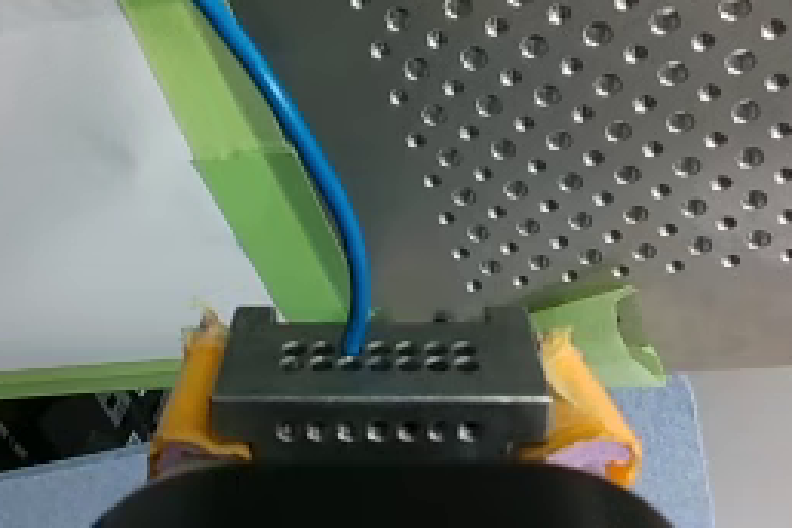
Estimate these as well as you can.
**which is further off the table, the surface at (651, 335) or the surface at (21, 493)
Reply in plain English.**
The one that's higher is the surface at (21, 493).

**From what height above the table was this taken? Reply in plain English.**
The camera is 25.7 centimetres above the table.

